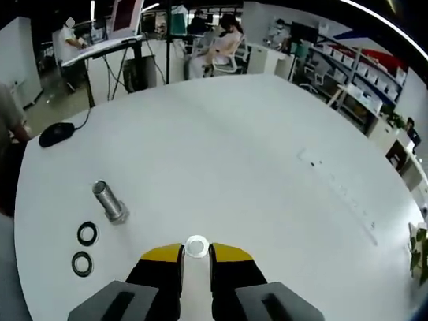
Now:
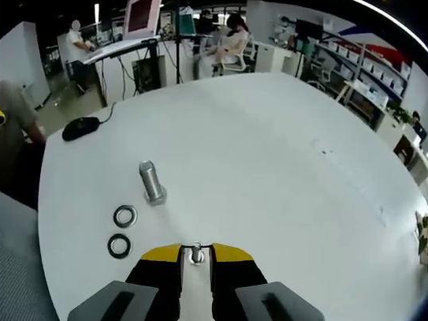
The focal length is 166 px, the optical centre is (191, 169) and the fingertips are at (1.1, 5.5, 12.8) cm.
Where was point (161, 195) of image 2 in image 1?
[122, 215]
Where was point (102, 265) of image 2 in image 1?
[67, 282]
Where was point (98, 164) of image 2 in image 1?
[68, 175]
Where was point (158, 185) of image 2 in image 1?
[118, 205]
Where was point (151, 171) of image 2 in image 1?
[106, 193]
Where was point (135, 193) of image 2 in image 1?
[99, 210]
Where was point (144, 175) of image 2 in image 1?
[99, 197]
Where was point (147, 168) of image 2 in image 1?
[100, 190]
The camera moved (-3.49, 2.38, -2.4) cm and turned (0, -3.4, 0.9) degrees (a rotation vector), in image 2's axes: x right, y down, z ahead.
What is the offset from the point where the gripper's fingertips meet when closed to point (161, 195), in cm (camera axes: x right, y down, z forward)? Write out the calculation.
In image 1: (122, 215)
Lens distortion: too large to triangulate
Depth by eye ≈ 22.5 cm
Right of the camera = (x − centre x) × depth / focal length = (161 − 191) × 22.5 / 166 = -4.1 cm
Down from the camera = (y − centre y) × depth / focal length = (195 − 169) × 22.5 / 166 = 3.5 cm
From the fingertips = (right, down, depth) − fingertips = (-4.1, 3.5, 22.5) − (1.1, 5.5, 12.8) = (-5.2, -2.0, 9.7) cm
Between the fingers? no
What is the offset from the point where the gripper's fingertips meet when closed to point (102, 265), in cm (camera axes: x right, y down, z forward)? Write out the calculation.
In image 1: (67, 282)
Lens distortion: too large to triangulate
Depth by eye ≈ 16.6 cm
Right of the camera ≈ -11.5 cm
Down from the camera ≈ 12.4 cm
From the fingertips = (right, down, depth) − fingertips = (-11.5, 12.4, 16.6) − (1.1, 5.5, 12.8) = (-12.6, 6.9, 3.8) cm
Between the fingers? no
